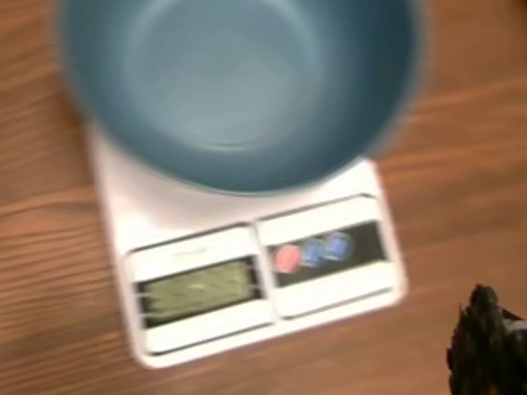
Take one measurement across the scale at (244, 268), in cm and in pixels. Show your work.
Actual size ≈ 15.6 cm
Edge pixels: (110, 251), (380, 184)
Size in pixels = √((380 - 110)² + (251 - 184)²) = 278 px
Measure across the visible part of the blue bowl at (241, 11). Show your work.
Actual size ≈ 16.7 cm
Edge pixels: (58, 25), (422, 25)
Size in pixels = 422 - 58 = 364 px
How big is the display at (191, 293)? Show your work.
Actual size ≈ 6.1 cm
Edge pixels: (143, 306), (254, 277)
Size in pixels = √((254 - 143)² + (306 - 277)²) = 115 px
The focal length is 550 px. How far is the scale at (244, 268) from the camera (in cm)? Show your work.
Distance = focal length · actual size / size in pixels = 550 · 15.6 / 278 = 30.9 cm
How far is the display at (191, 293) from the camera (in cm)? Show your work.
Distance = focal length · actual size / size in pixels = 550 · 6.1 / 115 = 29.2 cm
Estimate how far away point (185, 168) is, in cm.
27.6
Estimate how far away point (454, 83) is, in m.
0.36
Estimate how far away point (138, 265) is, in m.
0.29
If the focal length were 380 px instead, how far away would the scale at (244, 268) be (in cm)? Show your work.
Distance = focal length · actual size / size in pixels = 380 · 15.6 / 278 = 21.3 cm
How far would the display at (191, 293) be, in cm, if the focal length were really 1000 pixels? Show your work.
Distance = focal length · actual size / size in pixels = 1000 · 6.1 / 115 = 53.0 cm
